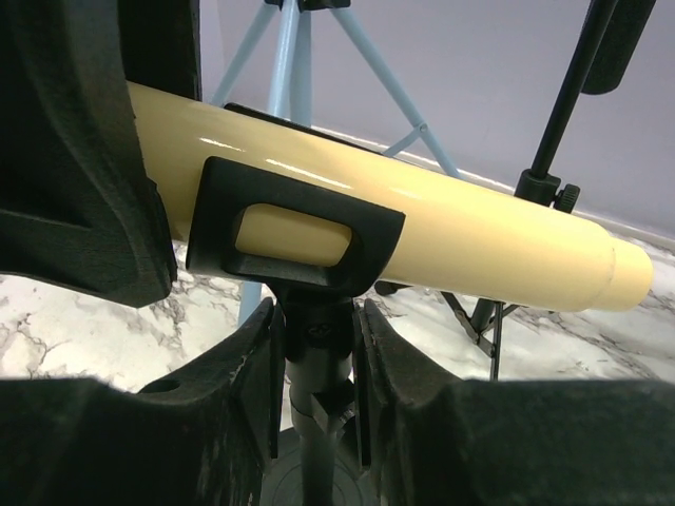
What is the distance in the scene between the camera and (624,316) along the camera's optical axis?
388 mm

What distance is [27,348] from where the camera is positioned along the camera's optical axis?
33.0cm

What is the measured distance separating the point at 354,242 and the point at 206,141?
0.037 metres

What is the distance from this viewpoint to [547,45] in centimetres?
48.2

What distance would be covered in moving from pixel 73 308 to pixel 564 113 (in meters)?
0.409

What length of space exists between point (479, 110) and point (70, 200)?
58.2 centimetres

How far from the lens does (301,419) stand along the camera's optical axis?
14.6 centimetres

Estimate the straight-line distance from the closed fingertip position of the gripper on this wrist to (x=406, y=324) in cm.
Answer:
23.3

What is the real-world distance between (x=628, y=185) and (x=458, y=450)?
0.597 metres

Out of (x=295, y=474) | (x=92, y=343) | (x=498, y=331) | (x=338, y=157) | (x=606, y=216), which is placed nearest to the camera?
(x=338, y=157)

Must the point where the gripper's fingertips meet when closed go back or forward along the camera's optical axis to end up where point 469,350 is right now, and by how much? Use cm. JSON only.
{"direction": "forward", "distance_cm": 19.9}

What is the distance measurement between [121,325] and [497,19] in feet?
1.752

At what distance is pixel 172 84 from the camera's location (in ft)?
0.336

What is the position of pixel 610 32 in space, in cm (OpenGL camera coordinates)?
(18.9, 15.8, -28.7)

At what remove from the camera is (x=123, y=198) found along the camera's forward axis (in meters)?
0.065

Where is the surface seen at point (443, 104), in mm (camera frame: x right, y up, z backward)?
(147, 216, -590)

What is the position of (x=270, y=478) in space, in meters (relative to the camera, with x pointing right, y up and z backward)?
(-0.017, -0.054, -0.100)

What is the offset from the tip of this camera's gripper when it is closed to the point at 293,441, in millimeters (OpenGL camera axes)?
(-25, -101, -119)

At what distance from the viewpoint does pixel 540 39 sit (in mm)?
483

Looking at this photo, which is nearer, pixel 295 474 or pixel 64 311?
pixel 295 474

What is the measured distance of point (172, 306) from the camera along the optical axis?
1.225 ft

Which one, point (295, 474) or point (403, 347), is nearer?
point (403, 347)

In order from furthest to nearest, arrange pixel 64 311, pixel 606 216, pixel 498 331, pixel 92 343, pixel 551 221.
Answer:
pixel 606 216
pixel 64 311
pixel 92 343
pixel 498 331
pixel 551 221

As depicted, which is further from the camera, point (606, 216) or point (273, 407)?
point (606, 216)

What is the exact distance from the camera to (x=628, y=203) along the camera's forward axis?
516 mm

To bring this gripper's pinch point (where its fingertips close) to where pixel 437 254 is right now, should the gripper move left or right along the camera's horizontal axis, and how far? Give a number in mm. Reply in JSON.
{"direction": "right", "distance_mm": 29}

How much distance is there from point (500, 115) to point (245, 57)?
1.146 feet
